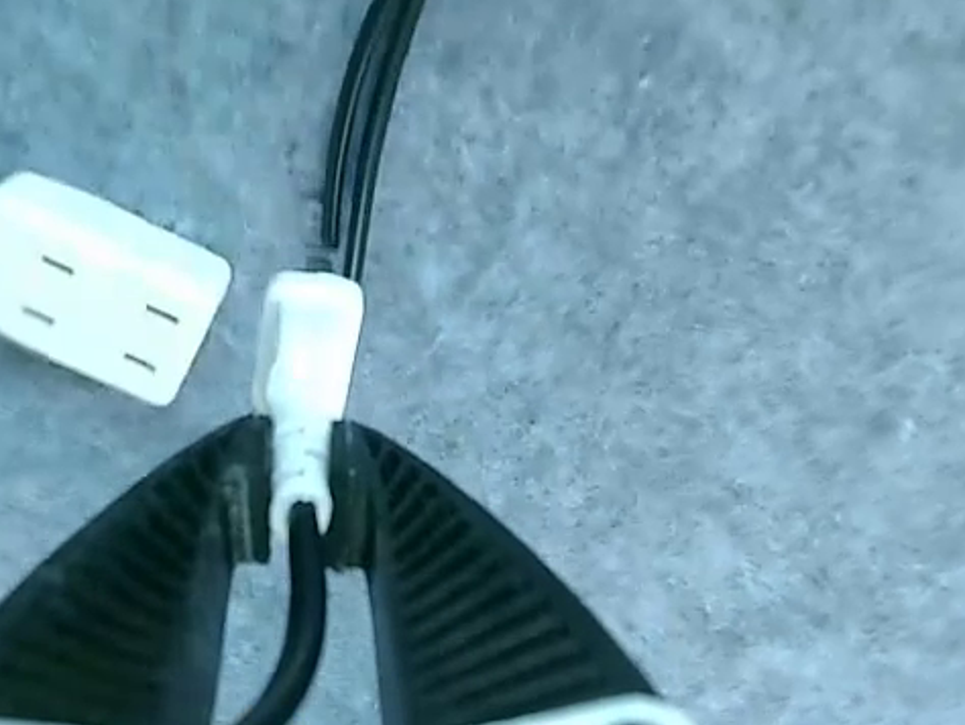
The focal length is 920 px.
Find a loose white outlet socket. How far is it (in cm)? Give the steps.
Pixel: (82, 288)
Edge pixels: (35, 353), (107, 203)
Size in the image = sqrt((107 - 35)**2 + (353 - 203)**2) = 166 px
Actual size ~ 3.4 cm
Distance from the camera = focal length * actual size / size in the image = 920 * 3.4 / 166 = 18.8 cm
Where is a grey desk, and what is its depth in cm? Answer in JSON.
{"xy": [750, 304], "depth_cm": 20.1}
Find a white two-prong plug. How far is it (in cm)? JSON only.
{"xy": [306, 353], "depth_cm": 13.8}
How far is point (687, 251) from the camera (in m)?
0.197
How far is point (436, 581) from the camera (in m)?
0.100
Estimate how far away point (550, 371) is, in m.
0.206
